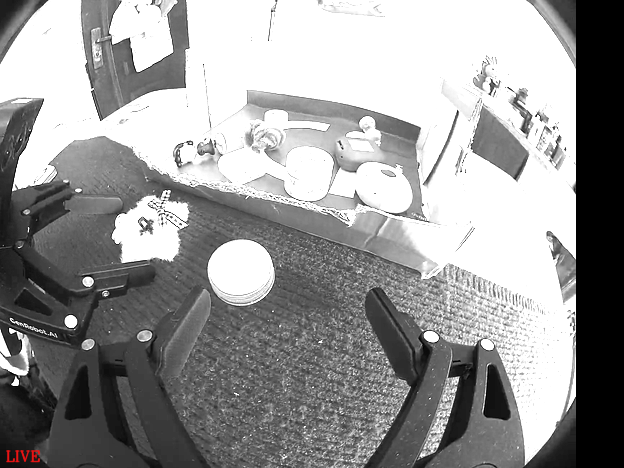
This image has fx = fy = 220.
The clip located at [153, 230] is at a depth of 14.3 centimetres.
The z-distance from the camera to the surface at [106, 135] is 29.6 centimetres.
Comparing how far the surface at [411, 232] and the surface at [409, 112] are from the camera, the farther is the surface at [409, 112].
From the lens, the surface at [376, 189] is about 14.5 centimetres away.
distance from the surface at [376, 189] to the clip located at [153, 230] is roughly 16.4 centimetres
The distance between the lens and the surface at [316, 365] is 10.0 centimetres.
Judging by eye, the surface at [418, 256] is 11.7 centimetres from the camera.
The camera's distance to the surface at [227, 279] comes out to 11.9 centimetres.
